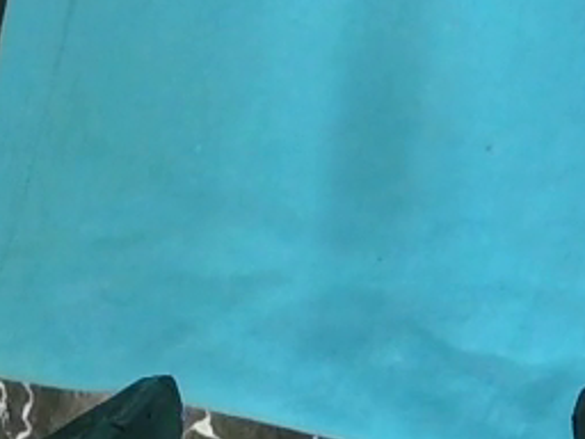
camera range to the surface at (467, 385):
271 mm
camera range to the surface at (213, 293):
274 mm
camera range to the surface at (321, 362):
273 mm
camera range to the surface at (279, 124):
268 mm
